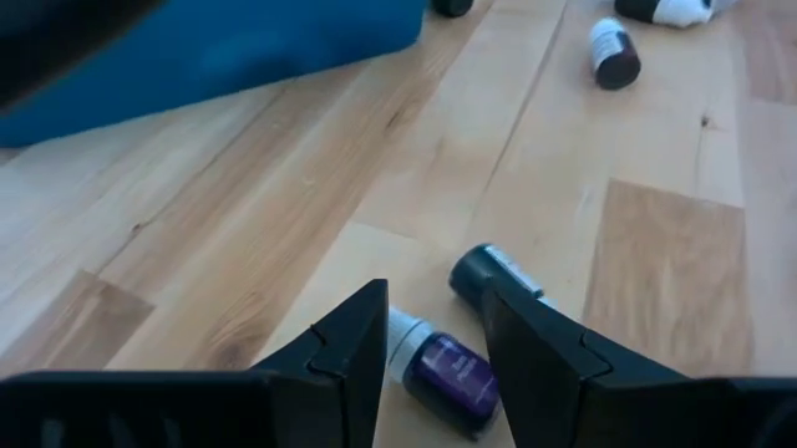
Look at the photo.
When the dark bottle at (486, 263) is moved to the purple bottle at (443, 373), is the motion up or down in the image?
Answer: down
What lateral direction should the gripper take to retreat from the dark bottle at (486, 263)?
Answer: left
